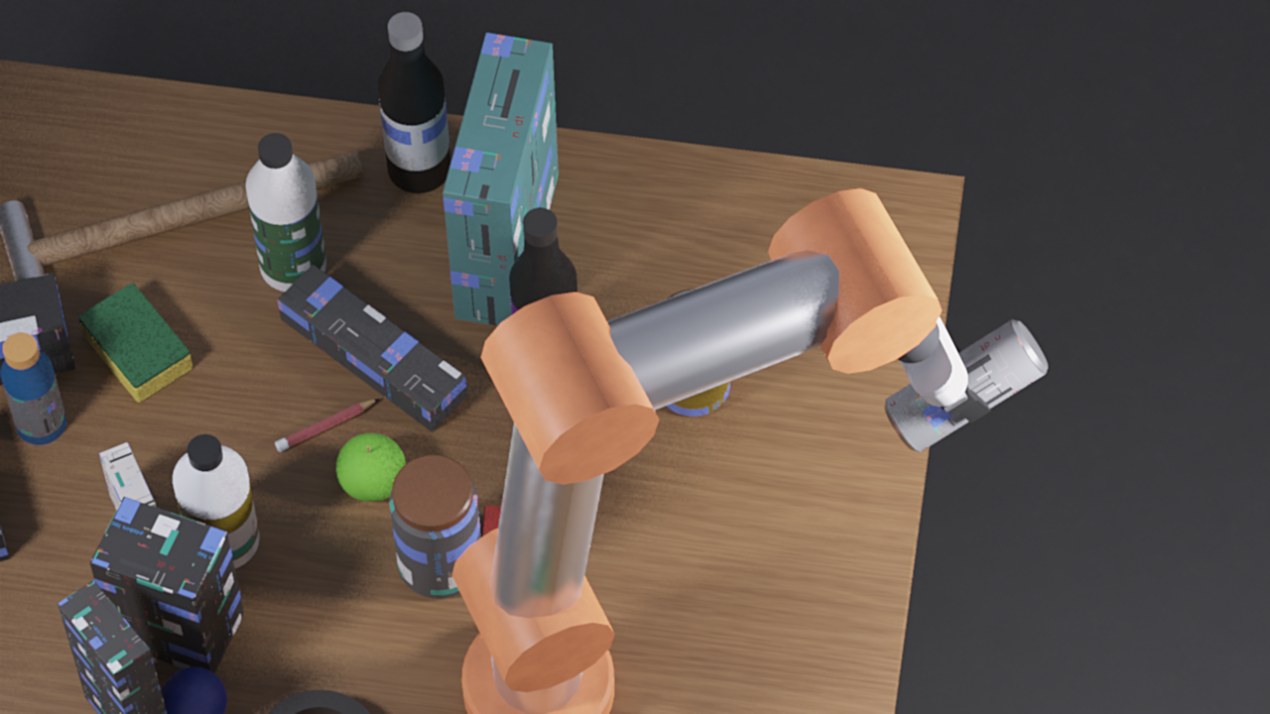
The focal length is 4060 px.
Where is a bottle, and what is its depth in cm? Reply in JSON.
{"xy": [413, 111], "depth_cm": 366.6}
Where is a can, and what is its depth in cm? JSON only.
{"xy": [986, 377], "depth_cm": 337.4}
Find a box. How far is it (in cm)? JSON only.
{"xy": [109, 655], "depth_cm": 334.6}
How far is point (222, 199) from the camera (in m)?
3.756
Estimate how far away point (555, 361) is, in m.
3.058
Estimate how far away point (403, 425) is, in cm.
366.3
